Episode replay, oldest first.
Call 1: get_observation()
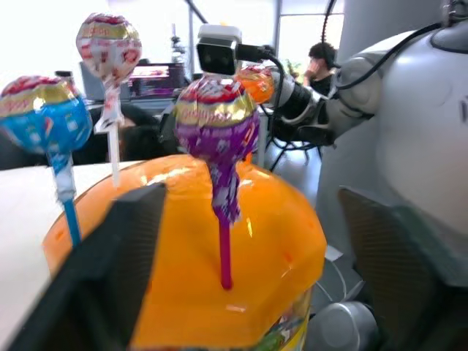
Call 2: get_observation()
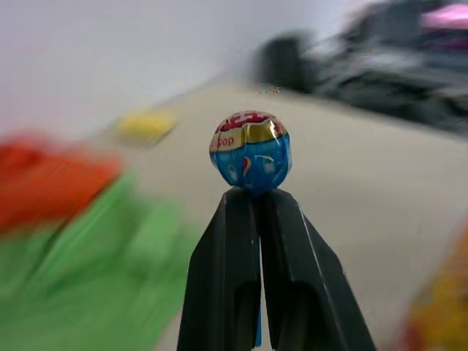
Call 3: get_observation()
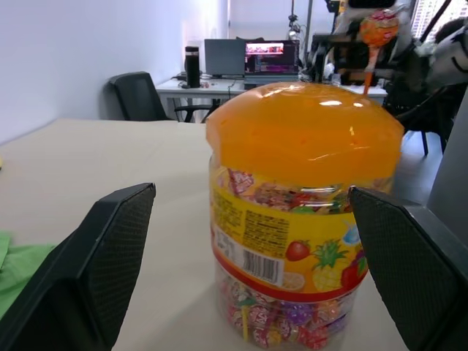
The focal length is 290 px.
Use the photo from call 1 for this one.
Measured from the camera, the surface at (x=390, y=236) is 0.073 m away.
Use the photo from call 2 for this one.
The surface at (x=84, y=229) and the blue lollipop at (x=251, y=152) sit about 0.360 m from each other.
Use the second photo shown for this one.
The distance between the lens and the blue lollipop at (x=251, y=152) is 0.085 m.
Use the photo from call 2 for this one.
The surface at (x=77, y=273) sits 0.327 m from the camera.
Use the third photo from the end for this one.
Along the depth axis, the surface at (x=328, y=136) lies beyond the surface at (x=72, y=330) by 0.368 m.
